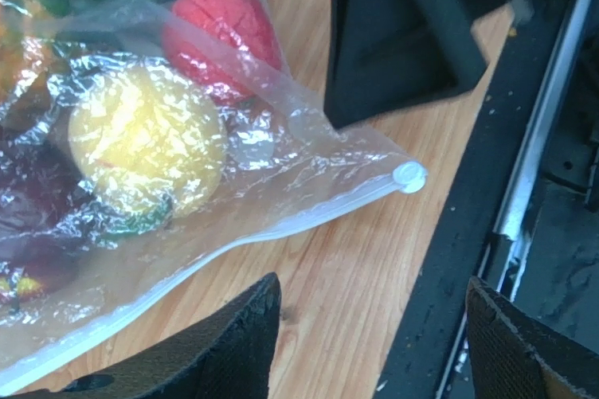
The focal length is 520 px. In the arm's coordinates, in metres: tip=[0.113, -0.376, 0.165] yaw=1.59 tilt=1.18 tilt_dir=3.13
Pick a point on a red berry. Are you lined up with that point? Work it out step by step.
Red berry: at (220, 7)
Where the gripper would land if lowered straight down: (348, 338)
Error right in the image ≈ -0.076 m
Error up in the image ≈ 0.162 m
Image right, in the arm's axes = (cos(yaw), sin(yaw)) = (cos(1.59), sin(1.59)) = (-0.019, 1.000)
Image up, in the arm's axes = (-sin(yaw), cos(yaw)) = (-1.000, -0.019)
Move = error right × image right + error up × image up = -0.076 × (-0.019, 1.000) + 0.162 × (-1.000, -0.019) = (-0.161, -0.079) m
Target = tip + move = (0.113, -0.376) + (-0.161, -0.079) = (-0.048, -0.455) m
Distance to move = √((-0.161)² + (-0.079)²) = 0.179 m
Lined up (within 0.02 m)? 0.179 ≥ 0.02, so no
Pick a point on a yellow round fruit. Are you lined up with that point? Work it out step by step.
Yellow round fruit: at (146, 125)
Where the gripper would land if lowered straight down: (348, 338)
Error right in the image ≈ -0.105 m
Error up in the image ≈ 0.093 m
Image right, in the arm's axes = (cos(yaw), sin(yaw)) = (cos(1.59), sin(1.59)) = (-0.019, 1.000)
Image up, in the arm's axes = (-sin(yaw), cos(yaw)) = (-1.000, -0.019)
Move = error right × image right + error up × image up = -0.105 × (-0.019, 1.000) + 0.093 × (-1.000, -0.019) = (-0.091, -0.107) m
Target = tip + move = (0.113, -0.376) + (-0.091, -0.107) = (0.022, -0.483) m
Distance to move = √((-0.091)² + (-0.107)²) = 0.140 m
Lined up (within 0.02 m)? 0.140 ≥ 0.02, so no
